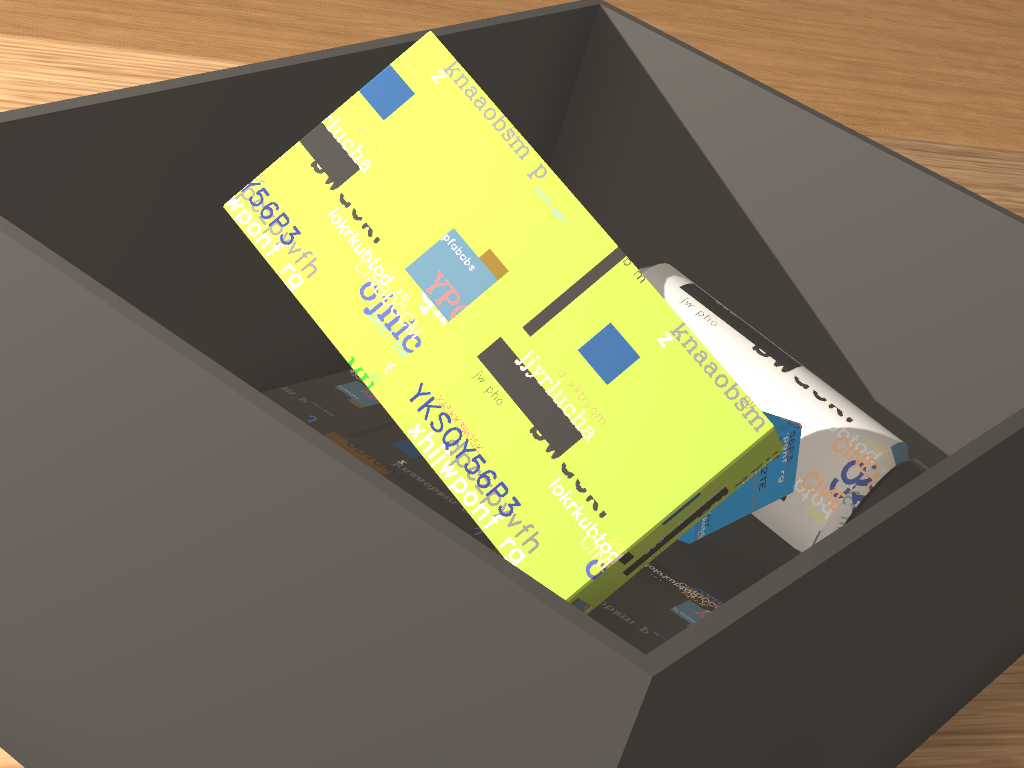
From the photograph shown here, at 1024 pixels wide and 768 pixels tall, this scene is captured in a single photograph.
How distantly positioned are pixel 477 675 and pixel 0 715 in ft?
0.66

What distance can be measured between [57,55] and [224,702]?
63.3 cm

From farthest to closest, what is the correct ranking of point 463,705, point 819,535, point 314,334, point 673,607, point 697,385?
point 314,334
point 819,535
point 673,607
point 697,385
point 463,705

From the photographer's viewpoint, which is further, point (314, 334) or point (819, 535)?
point (314, 334)

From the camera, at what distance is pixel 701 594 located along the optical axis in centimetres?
74.4

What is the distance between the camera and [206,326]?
813mm

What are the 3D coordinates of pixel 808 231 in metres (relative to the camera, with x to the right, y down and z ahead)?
(0.128, -0.066, 0.897)

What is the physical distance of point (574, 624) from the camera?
513mm

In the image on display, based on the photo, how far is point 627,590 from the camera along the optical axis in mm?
727

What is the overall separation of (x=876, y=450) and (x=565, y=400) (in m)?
0.19

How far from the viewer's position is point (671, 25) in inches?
145.57

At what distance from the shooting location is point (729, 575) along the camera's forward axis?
0.87m

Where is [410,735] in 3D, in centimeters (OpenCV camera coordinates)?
(-2.7, 9.4, 55.6)

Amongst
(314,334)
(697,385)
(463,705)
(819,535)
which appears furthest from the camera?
(314,334)

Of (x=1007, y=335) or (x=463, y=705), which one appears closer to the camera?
(x=463, y=705)

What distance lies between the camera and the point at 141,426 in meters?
0.59

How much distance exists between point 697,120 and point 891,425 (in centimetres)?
15.8

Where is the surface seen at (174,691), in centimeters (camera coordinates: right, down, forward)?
(-9.9, 9.0, 60.9)

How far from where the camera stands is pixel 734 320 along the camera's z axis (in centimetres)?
84.3

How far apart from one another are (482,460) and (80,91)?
52.8 centimetres

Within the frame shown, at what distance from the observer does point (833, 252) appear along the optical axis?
2.929 feet

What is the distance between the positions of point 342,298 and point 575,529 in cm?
11.1
